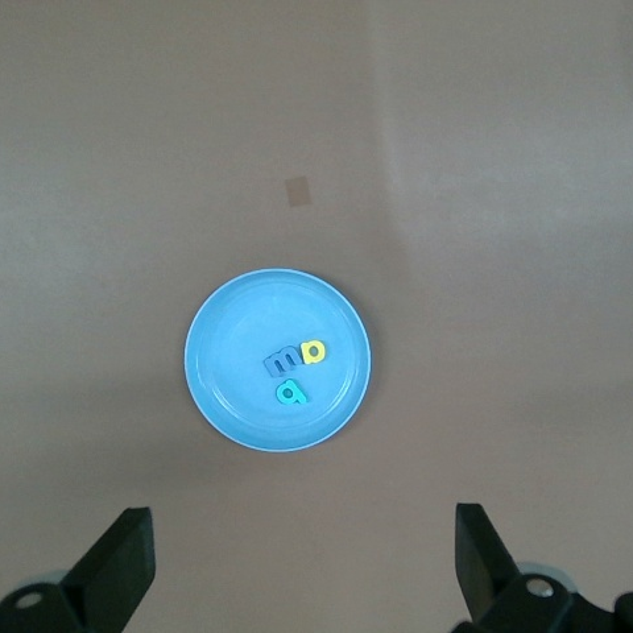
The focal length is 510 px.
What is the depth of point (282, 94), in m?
0.542
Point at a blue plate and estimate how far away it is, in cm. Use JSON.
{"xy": [230, 394], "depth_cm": 56.5}
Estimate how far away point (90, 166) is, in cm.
54.6
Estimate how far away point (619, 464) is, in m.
0.585
